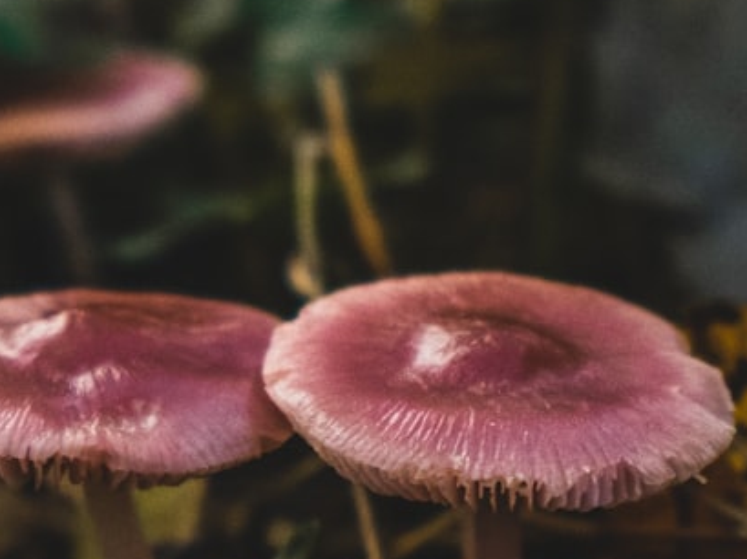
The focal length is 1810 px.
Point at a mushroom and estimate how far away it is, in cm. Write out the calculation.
Location: (499, 430)
Opposite edges: (324, 298), (603, 506)
Span in pixels = √((603 - 324)² + (506 - 298)²) = 348 px
Real span ≈ 3.1 cm
Distance = focal length · real span / span in pixels = 1810 · 3.1 / 348 = 16.1 cm
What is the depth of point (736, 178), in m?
0.239
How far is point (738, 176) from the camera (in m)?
0.239
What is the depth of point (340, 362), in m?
0.160
